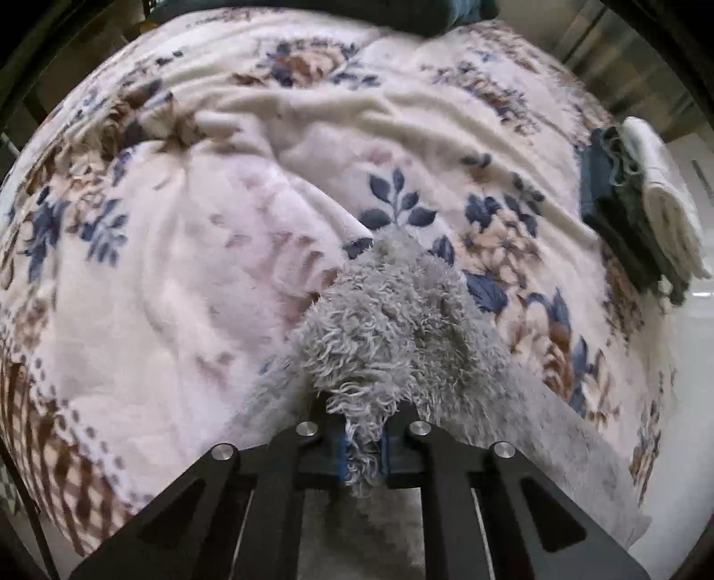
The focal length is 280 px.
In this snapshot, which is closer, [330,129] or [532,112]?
[330,129]

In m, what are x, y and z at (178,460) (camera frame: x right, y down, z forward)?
(-0.119, 0.104, 0.127)

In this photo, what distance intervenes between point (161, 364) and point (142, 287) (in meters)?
0.06

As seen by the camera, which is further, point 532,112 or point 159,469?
point 532,112

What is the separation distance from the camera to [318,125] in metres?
0.20

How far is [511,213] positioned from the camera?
0.23 m

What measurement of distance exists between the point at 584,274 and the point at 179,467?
444mm

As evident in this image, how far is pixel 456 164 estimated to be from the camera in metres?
0.23

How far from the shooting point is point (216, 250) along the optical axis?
0.551ft

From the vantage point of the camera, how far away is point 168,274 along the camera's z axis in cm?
15.6

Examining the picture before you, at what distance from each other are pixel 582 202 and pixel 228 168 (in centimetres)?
46.1

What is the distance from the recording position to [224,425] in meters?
0.14

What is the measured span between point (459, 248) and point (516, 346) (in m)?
0.10

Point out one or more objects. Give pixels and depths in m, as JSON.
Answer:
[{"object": "floral blanket", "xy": [201, 223], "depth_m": 0.169}]

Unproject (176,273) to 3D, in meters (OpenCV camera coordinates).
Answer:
(-0.128, -0.020, 0.158)

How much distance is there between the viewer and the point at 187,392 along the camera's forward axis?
144 millimetres

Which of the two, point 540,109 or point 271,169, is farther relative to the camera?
point 540,109

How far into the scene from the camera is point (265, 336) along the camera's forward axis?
0.540 feet
